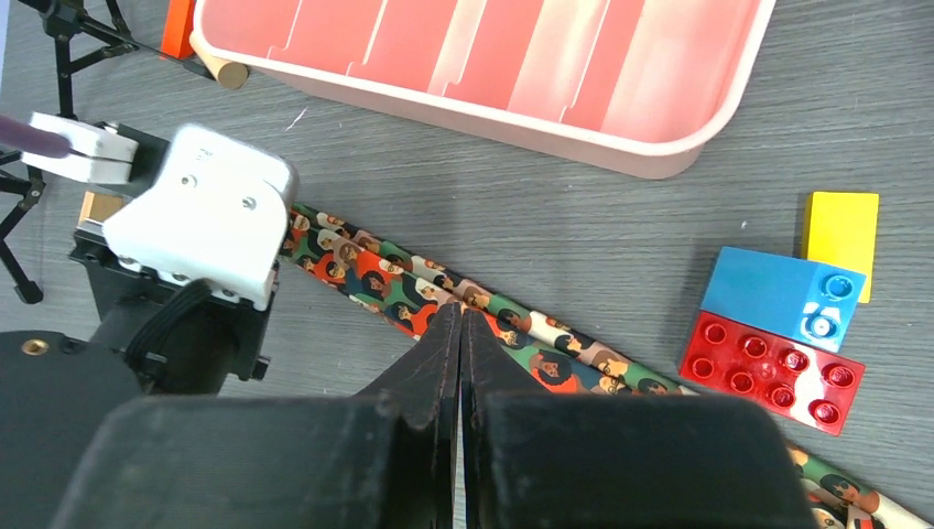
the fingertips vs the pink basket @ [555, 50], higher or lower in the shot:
lower
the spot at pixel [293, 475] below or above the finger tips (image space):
below
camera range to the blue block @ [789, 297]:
0.188 m
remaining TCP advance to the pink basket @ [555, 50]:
0.199 m
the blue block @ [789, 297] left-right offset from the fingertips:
0.130 m right
